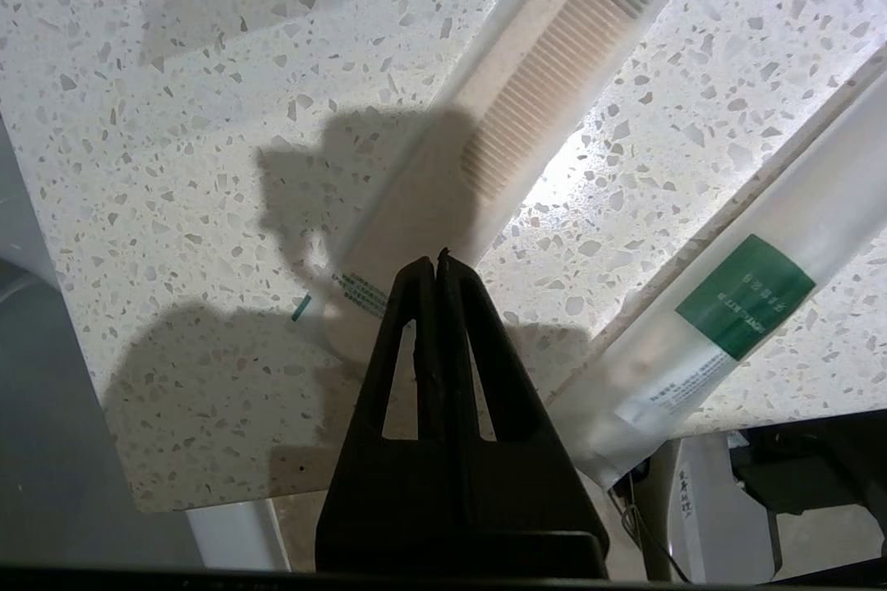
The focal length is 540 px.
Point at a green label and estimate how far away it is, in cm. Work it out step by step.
Pixel: (757, 286)
Endpoints: (707, 336), (786, 257)
Size in pixels = sqrt((786 - 707)^2 + (336 - 257)^2) = 112 px
True size ≈ 2.7 cm
Distance = focal length * true size / size in pixels = 540 * 2.7 / 112 = 13.0 cm
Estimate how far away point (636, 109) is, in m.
0.146
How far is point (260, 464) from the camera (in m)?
0.187
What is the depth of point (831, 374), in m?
0.154
